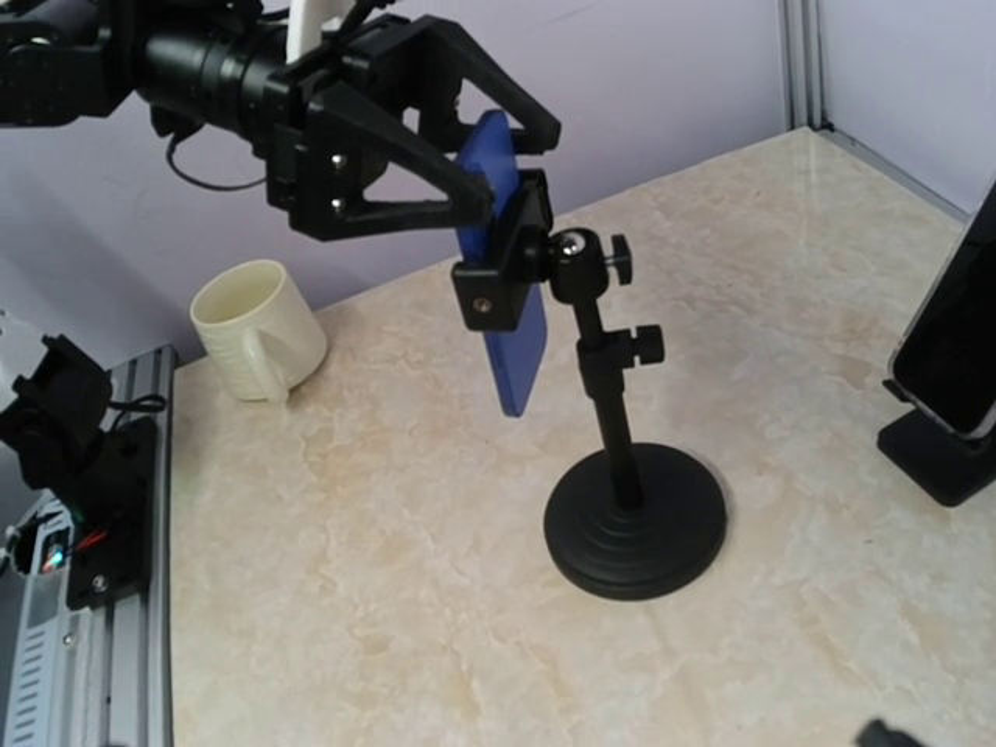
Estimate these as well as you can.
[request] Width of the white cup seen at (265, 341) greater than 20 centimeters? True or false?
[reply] false
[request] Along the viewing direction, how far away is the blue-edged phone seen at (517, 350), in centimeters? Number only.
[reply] 38.6
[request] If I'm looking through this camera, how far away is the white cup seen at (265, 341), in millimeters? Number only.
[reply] 637
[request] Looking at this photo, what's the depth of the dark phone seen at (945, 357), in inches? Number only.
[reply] 16.4
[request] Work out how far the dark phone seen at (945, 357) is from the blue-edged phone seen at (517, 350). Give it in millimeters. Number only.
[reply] 249
